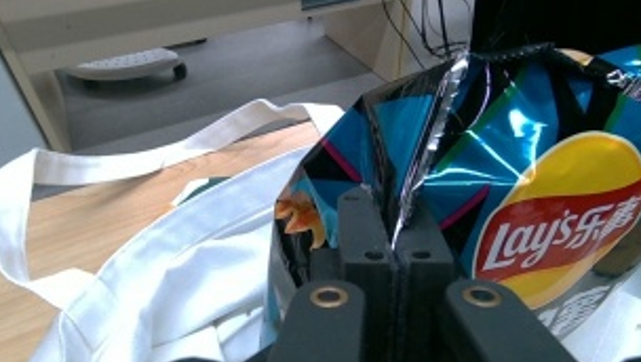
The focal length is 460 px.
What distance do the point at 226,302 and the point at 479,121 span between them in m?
0.20

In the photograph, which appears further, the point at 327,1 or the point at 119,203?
the point at 327,1

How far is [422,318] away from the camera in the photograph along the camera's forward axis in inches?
3.19

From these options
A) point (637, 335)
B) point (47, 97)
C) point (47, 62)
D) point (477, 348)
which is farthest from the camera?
point (47, 97)

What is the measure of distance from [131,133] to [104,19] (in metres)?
0.44

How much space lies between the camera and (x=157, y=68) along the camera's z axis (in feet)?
5.80

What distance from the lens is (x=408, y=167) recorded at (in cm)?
10.5

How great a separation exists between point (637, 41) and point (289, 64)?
1217 mm

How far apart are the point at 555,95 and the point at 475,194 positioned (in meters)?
0.03

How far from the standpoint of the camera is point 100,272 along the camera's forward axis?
8.88 inches

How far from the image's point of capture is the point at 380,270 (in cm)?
8.0

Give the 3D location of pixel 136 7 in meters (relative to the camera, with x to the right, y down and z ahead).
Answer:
(-0.490, -0.462, 1.241)

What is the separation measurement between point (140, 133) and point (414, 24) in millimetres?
1048

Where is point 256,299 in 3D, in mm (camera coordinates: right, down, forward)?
(-38, 71, 269)

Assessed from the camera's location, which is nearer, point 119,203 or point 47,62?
point 119,203

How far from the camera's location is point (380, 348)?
8.2 centimetres

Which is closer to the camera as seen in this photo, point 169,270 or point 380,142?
point 380,142

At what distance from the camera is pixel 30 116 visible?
4.075ft

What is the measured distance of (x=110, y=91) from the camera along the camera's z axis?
70.54 inches

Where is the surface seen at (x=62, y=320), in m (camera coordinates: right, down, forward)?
(-0.111, 0.061, 0.196)

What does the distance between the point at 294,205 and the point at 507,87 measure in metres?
0.08

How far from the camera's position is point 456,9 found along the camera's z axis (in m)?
1.79

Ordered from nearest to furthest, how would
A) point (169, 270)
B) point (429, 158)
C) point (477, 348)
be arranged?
point (477, 348) → point (429, 158) → point (169, 270)
